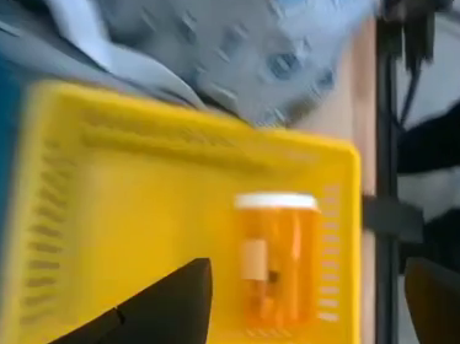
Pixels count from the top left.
- Is the orange bottle to the left of the fingers?
- Yes
- In terms of horizontal position, is the gripper to the right of the yellow tray at x=92, y=179?
- Yes
- with the yellow tray at x=92, y=179 as reference, is the orange bottle up or down in the image
- Down
